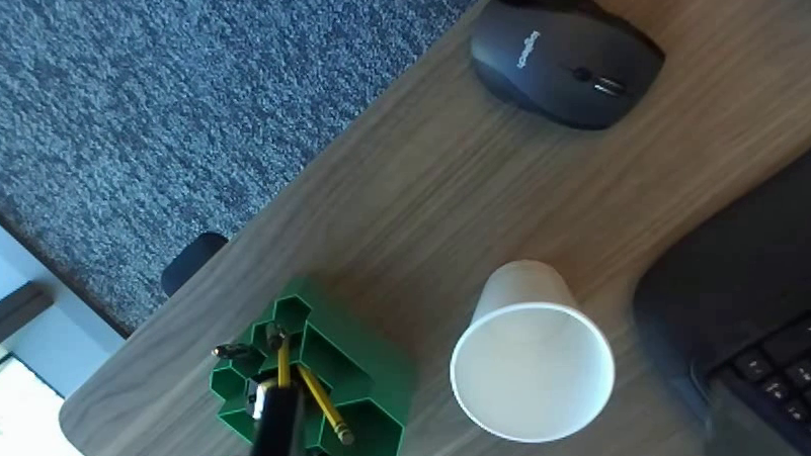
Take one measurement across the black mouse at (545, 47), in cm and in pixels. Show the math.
Real size: about 10.2 cm
Edge pixels: (480, 15), (642, 96)
Apparent size = sqrt((642 - 480)^2 + (96 - 15)^2) = 181 px
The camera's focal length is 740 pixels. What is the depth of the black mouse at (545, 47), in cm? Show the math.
Depth = focal length * real size / apparent size = 740 * 10.2 / 181 = 41.7 cm
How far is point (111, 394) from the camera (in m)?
0.588
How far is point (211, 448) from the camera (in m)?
0.595
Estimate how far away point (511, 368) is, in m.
0.468
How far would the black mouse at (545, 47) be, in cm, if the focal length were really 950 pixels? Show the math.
Depth = focal length * real size / apparent size = 950 * 10.2 / 181 = 53.5 cm
